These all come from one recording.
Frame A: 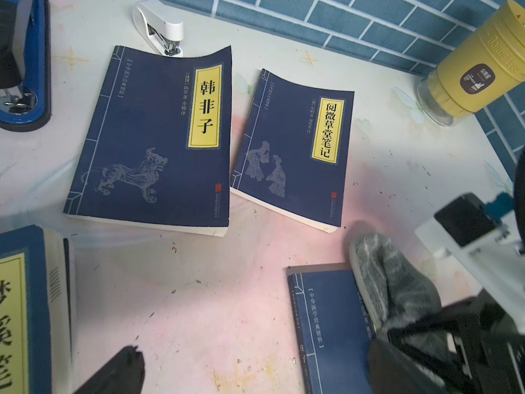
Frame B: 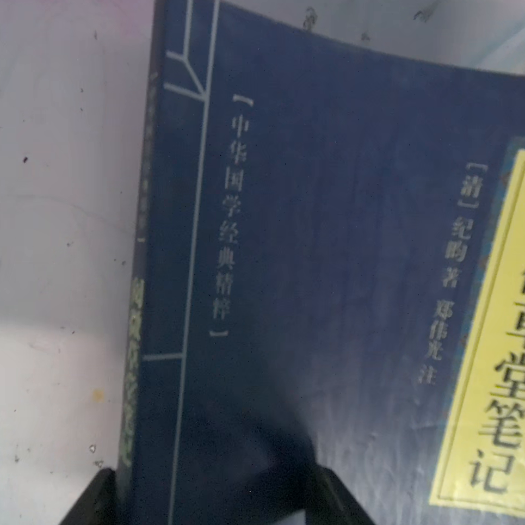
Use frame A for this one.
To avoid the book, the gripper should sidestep right.
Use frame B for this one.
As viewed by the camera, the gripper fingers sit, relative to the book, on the left.
